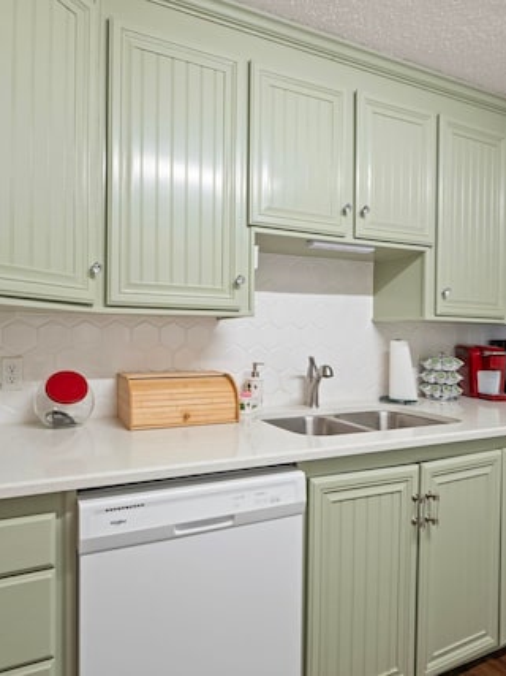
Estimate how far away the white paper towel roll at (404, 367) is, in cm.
225.0
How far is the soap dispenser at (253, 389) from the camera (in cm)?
196.0
